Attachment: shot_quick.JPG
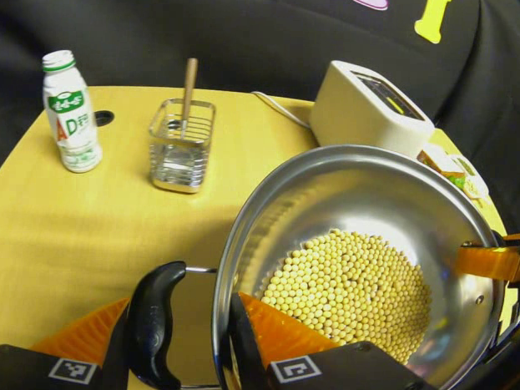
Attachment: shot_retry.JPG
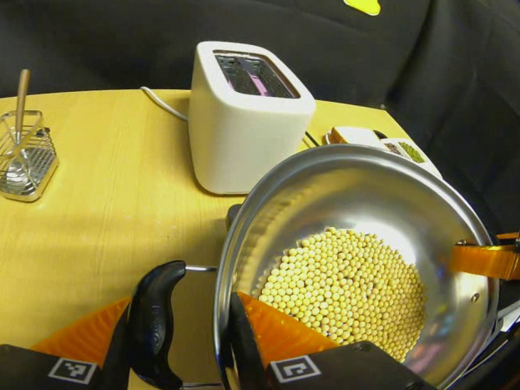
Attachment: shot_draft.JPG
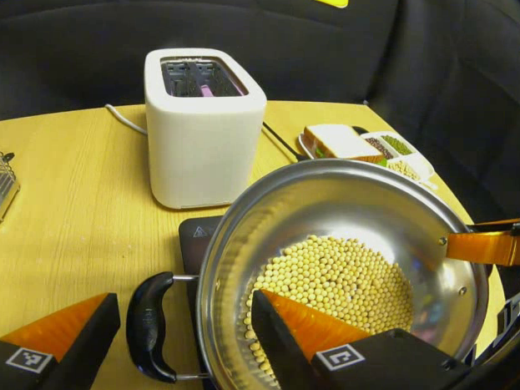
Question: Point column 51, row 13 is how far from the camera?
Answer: Close to 30.5 centimeters.

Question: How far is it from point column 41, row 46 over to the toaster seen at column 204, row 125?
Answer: My estimate is 51.7 centimeters.

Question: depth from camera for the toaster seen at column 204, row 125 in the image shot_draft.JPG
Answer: Roughly 23.7 centimeters.

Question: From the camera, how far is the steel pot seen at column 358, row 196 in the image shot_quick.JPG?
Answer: Maybe 24.0 centimeters.

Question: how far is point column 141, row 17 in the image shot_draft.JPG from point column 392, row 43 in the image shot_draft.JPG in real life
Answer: About 79.7 centimeters, straight-line.

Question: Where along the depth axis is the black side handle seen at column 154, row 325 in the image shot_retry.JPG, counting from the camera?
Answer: 10.1 centimeters, roughly.

